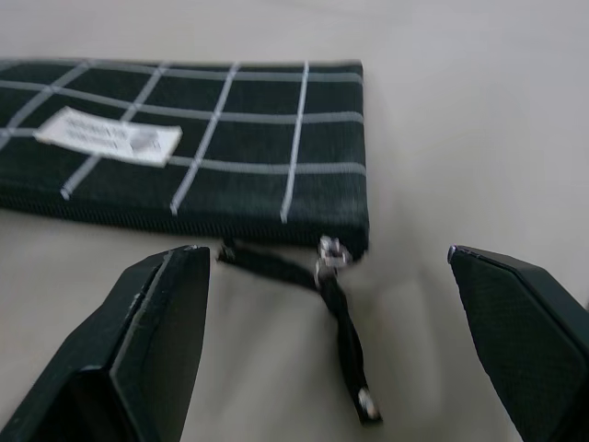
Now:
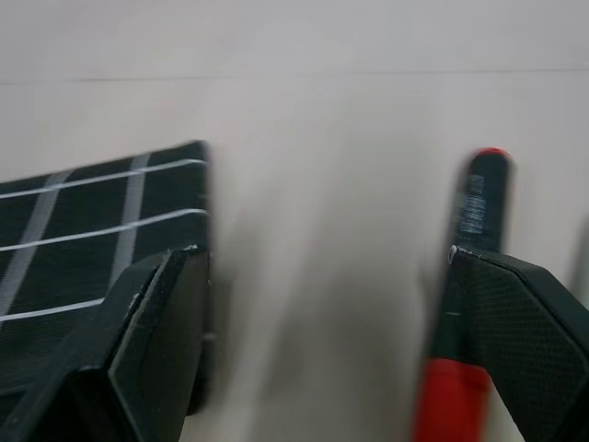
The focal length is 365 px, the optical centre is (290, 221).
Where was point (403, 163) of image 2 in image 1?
[573, 137]
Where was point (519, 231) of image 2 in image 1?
out of view
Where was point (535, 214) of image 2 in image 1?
out of view
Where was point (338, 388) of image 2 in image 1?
hidden
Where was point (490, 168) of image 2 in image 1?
out of view
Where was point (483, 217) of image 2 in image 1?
out of view
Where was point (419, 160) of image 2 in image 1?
out of view
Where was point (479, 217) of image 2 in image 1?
out of view
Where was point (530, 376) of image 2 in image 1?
on the gripper
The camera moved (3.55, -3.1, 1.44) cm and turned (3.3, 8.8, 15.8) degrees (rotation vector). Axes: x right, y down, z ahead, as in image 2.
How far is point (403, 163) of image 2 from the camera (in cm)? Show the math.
Same point in image 1: (573, 137)
Lens distortion: small
Corrected for the turn = (573, 137) rotated by (-3.3, -8.8, -15.8) degrees = (463, 107)
Shift in x = 463 - 403 = 60 px
Pixels from centre = 463 - 290 = 173 px
Depth = (focal length · move right - pixels from centre · move ahead) / shift = (365 · 3.55 - 173 · 1.44) / 60 = (1295.75 - 249.12) / 60 = 1046.63 / 60 = 17.4 cm
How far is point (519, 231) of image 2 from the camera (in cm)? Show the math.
Same point in image 1: out of view, so can't triangulate
Depth ≈ 13.8 cm
